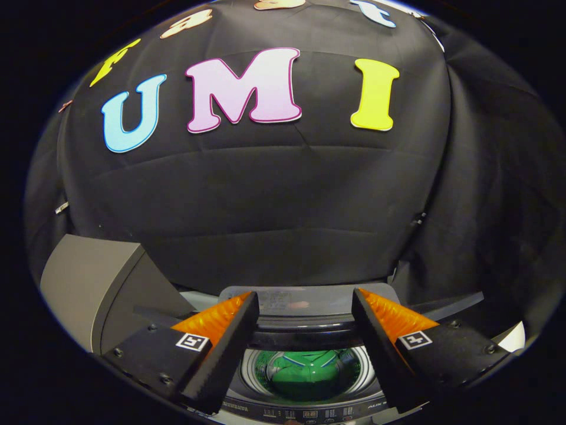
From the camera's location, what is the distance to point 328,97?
454mm

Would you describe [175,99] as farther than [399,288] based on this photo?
No

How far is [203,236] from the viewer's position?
737 millimetres

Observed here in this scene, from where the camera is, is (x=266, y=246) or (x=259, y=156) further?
(x=266, y=246)

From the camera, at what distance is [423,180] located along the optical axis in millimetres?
597

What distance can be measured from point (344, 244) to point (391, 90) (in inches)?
28.53

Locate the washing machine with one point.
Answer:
(302,407)

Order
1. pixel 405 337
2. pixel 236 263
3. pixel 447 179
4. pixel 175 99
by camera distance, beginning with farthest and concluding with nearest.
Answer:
pixel 236 263 → pixel 447 179 → pixel 175 99 → pixel 405 337

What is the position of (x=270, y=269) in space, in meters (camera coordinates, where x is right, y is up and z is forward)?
(-0.064, -0.301, 0.845)

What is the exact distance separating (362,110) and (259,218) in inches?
21.91

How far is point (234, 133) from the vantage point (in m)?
0.521

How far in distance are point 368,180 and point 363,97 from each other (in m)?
0.333

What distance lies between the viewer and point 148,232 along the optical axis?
2.367 feet

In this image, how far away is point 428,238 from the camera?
0.668m

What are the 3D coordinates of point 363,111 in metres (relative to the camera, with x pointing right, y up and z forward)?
(0.239, 0.367, 0.473)

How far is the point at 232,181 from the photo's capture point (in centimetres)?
61.2

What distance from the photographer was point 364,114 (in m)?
0.480

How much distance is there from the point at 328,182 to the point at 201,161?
0.434 metres
